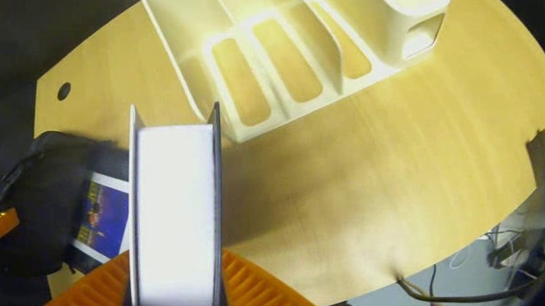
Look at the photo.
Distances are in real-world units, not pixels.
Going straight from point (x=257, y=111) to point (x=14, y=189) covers 36.9 centimetres.
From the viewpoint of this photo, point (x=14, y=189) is 24.8 centimetres away.
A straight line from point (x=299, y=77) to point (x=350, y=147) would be 13.5 centimetres long.
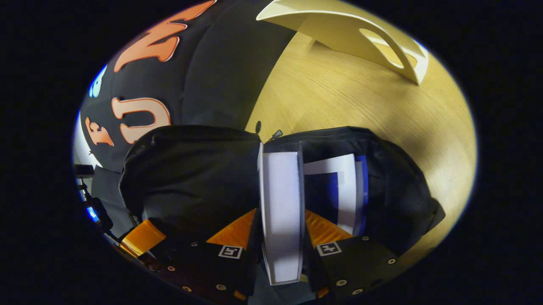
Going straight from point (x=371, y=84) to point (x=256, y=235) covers 26.2 centimetres.
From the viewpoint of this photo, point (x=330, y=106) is 22.5 centimetres away.
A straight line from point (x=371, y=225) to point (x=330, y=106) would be 23.4 centimetres long.
